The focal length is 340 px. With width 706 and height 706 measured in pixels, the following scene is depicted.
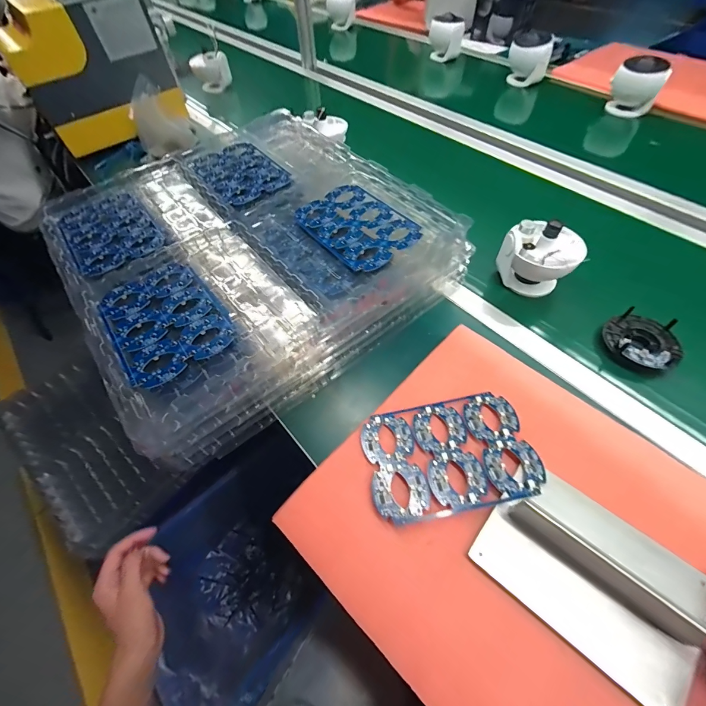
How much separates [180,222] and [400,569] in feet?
2.14

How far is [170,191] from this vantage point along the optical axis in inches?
27.11

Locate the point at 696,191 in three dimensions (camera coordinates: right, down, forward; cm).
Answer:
(121.6, -57.3, 120.6)

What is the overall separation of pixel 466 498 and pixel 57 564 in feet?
4.40

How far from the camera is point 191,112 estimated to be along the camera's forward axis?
105.3 centimetres

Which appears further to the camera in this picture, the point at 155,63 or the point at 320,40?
the point at 320,40

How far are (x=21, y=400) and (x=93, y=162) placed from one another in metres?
0.72

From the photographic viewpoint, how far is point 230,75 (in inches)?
46.16

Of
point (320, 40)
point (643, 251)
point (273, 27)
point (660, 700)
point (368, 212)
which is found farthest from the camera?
point (273, 27)

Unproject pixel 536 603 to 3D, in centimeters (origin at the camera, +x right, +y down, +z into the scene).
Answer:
(18.8, 25.7, 35.0)

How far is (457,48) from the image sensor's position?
119.1 centimetres

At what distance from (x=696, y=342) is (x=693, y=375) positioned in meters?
0.11

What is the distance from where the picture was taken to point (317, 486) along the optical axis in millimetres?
426

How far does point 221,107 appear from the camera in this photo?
1236 mm

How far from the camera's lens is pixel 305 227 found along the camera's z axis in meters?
0.58

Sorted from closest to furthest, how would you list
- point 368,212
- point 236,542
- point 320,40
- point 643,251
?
point 368,212, point 236,542, point 643,251, point 320,40

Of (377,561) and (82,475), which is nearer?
(377,561)

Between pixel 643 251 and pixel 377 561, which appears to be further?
pixel 643 251

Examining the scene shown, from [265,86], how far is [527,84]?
0.89 meters

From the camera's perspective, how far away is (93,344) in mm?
439

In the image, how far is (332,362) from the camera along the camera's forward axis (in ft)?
1.65

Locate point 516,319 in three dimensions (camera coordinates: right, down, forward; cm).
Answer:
(32.0, -6.6, 66.7)

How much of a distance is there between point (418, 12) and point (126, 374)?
7.248 ft
